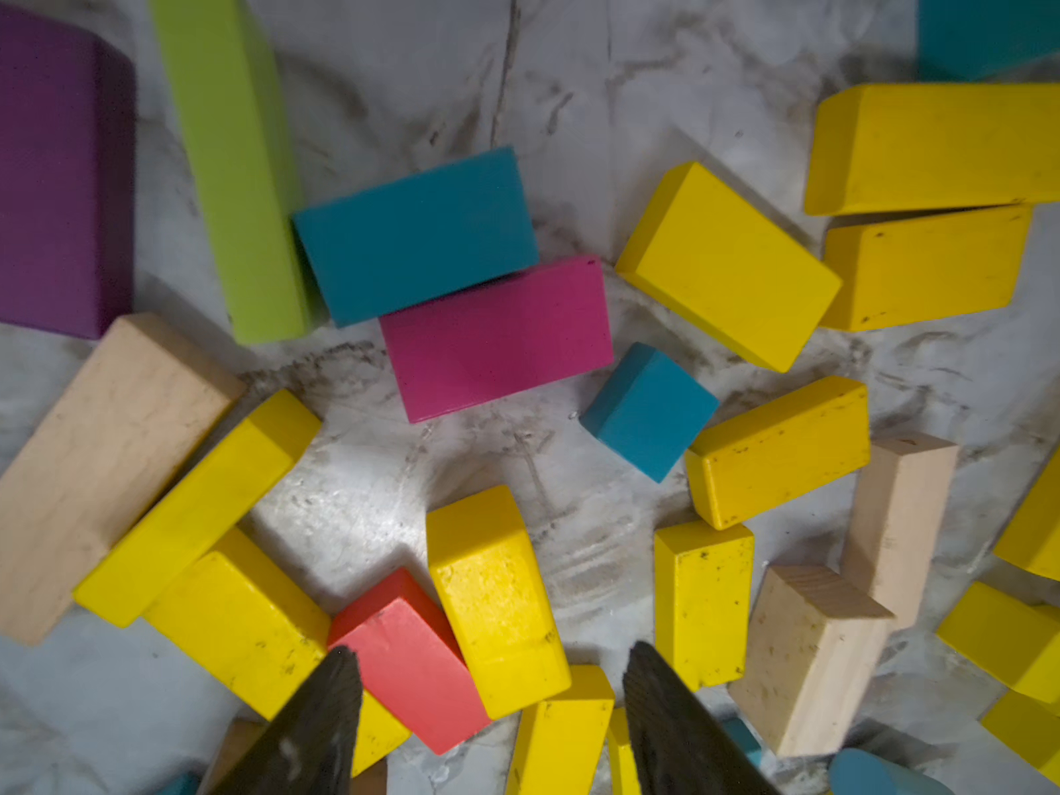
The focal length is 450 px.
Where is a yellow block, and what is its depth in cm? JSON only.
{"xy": [494, 599], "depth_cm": 12.6}
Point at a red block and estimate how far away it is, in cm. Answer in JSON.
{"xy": [408, 662], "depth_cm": 14.3}
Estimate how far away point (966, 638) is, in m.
0.195
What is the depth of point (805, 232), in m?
0.140
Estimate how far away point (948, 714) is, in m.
0.226
